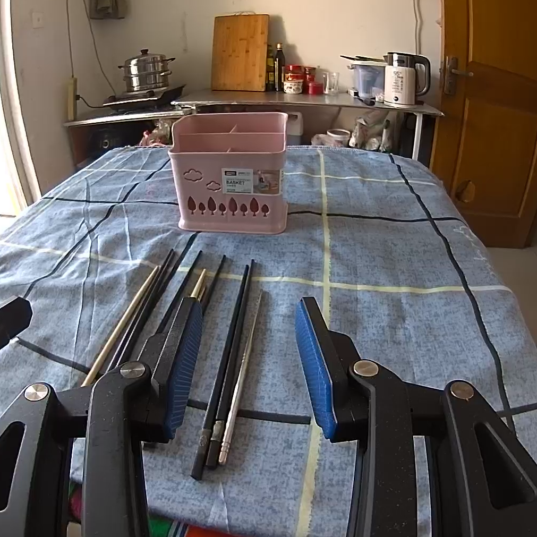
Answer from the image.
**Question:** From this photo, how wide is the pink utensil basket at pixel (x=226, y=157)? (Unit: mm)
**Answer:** About 139 millimetres.

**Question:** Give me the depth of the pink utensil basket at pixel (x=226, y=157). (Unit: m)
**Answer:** About 0.39 metres.

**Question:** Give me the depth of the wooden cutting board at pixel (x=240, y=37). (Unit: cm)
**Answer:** About 156 centimetres.

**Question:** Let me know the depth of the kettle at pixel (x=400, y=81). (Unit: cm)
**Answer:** About 115 centimetres.

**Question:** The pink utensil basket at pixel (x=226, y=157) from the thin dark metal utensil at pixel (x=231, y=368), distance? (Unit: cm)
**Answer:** About 24 centimetres.

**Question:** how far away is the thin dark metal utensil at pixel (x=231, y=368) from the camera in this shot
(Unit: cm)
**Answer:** About 25 centimetres.

